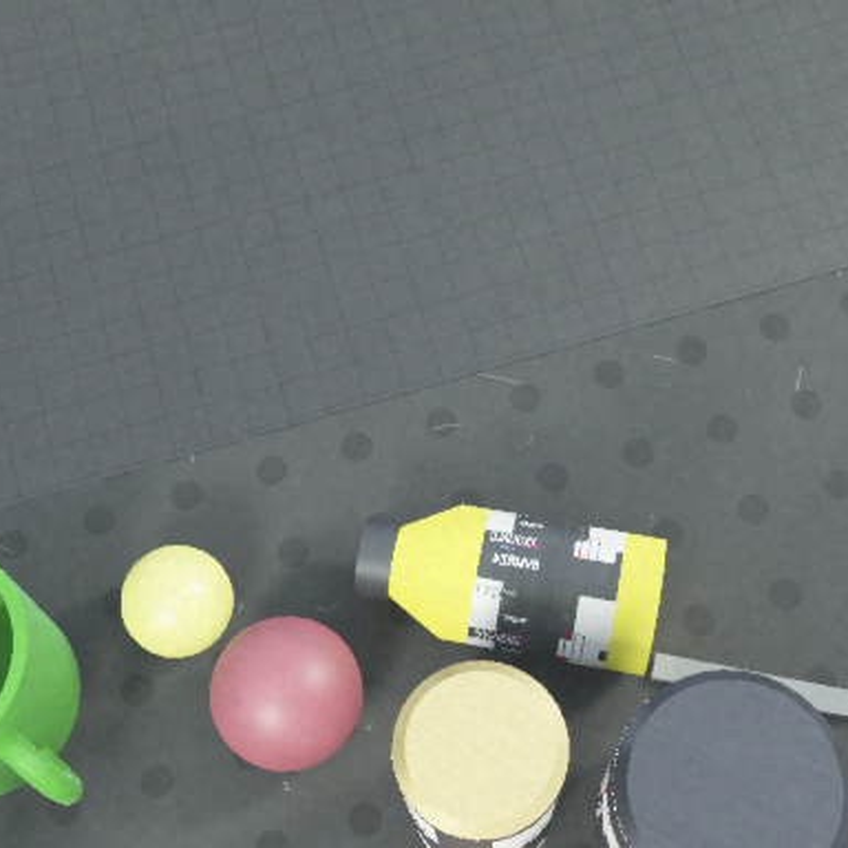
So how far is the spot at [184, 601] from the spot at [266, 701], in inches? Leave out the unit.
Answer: 2.1
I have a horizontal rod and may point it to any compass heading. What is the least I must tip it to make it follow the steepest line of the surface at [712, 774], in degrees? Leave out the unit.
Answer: 0
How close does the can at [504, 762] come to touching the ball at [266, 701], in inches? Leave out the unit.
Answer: 1.0
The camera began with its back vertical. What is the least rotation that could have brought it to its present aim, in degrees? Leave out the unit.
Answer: 69
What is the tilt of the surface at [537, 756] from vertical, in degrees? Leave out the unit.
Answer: 90
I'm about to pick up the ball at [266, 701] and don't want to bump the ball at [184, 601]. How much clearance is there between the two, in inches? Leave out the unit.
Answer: 0.3
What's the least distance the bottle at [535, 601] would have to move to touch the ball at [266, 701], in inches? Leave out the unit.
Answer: 0.7
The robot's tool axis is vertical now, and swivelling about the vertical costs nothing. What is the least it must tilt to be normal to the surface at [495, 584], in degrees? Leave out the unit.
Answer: 19
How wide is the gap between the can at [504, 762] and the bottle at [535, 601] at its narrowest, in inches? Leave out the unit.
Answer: 1.1
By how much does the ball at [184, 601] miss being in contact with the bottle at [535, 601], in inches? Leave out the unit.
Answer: 1.9
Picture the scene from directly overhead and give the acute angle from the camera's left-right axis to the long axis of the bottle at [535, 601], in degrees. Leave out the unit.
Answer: 11
